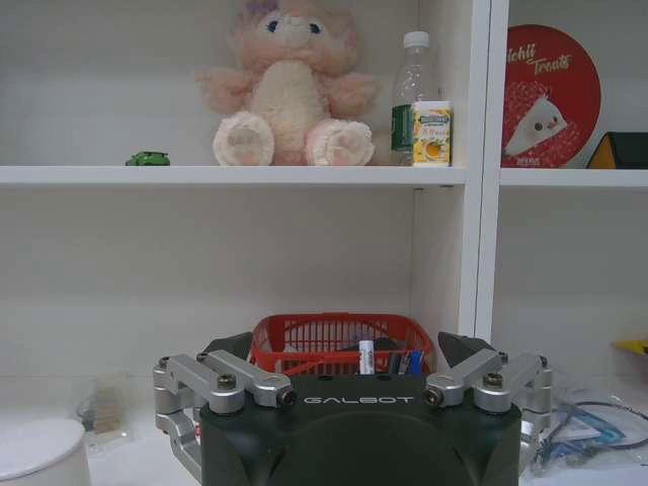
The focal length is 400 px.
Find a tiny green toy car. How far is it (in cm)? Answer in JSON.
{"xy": [158, 157], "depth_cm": 49.3}
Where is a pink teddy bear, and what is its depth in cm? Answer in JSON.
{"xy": [291, 100], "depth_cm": 52.7}
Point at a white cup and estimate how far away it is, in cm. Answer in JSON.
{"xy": [44, 451], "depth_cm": 34.4}
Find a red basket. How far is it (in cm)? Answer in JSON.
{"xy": [300, 343], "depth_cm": 68.4}
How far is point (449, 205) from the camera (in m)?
0.49
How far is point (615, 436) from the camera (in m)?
0.49
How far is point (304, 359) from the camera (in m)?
0.51
